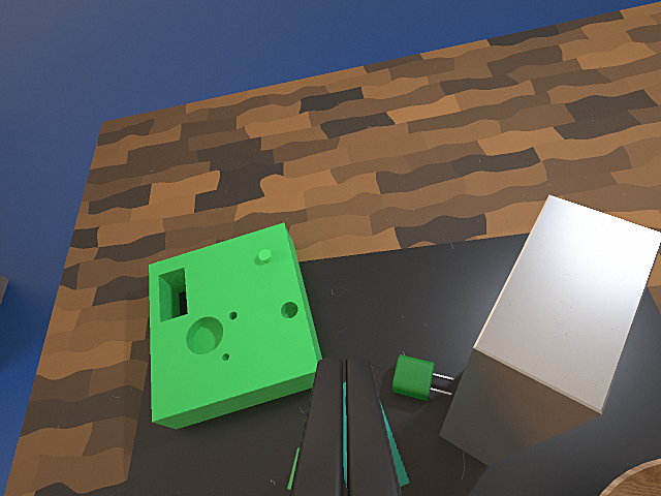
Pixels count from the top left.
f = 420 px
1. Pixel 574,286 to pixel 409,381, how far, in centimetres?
Roughly 22.7 cm
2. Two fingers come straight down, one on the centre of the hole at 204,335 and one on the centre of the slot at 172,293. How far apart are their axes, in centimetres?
Roughly 6.1 cm
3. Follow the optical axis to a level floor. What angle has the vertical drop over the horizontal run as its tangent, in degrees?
Roughly 58°
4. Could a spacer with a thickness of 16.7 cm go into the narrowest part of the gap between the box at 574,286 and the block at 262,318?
No
